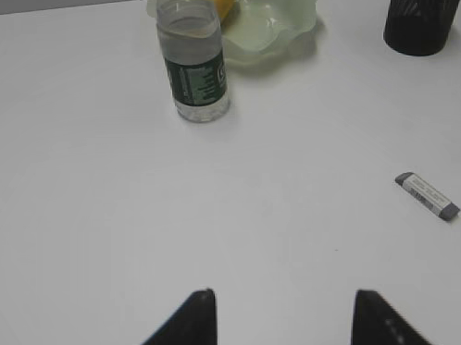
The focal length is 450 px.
Sliding the bottle at column 187, row 20 straight sideways in the image until it meets the eraser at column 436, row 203, which direction would it travel: left or right?

Right.

After turning the picture upside down, would the bottle at column 187, row 20 end up nearer the top edge than the eraser?

No.

If the box drawn around the eraser is expanded until it covers the bottle at column 187, row 20 too, which vertical edge of the box stays where it was, the right or left one?

Right.

With y measured upward from the image's bottom edge, which of the eraser or the bottle at column 187, row 20 comes first when sorting by y ascending?

The eraser.

